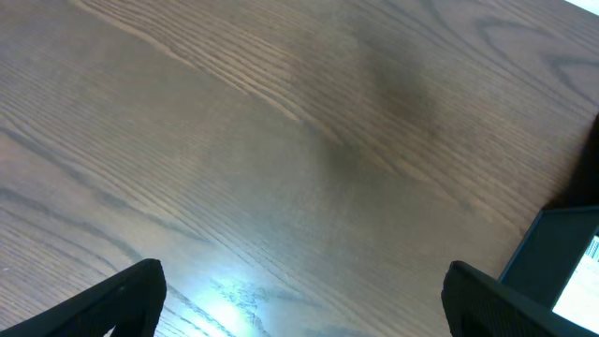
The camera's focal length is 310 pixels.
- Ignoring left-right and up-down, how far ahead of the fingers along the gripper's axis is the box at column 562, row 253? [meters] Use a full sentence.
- Along the tool axis, the box at column 562, row 253 sits beyond the tool tip by 0.168 meters.
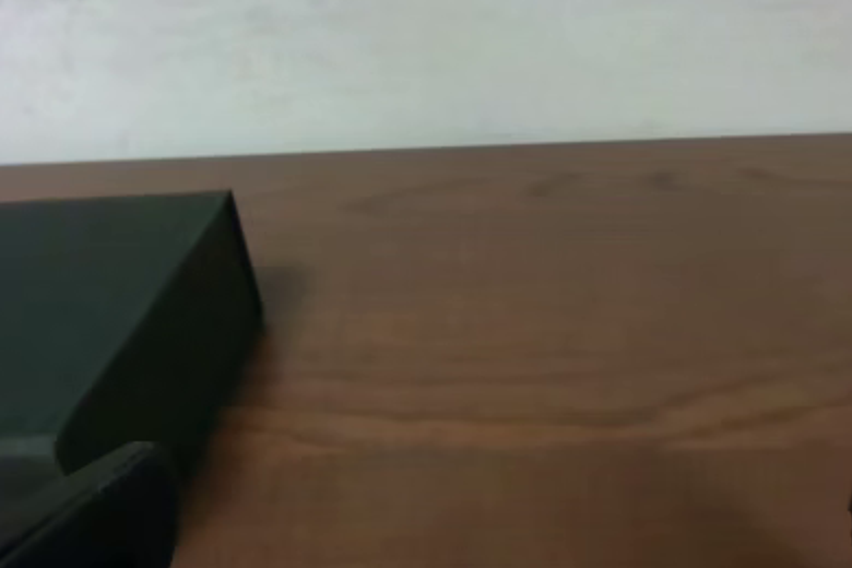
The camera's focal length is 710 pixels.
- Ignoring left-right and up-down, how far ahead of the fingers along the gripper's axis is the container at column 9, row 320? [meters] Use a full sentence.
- Along the tool axis, the container at column 9, row 320 sits beyond the tool tip by 0.178 meters.
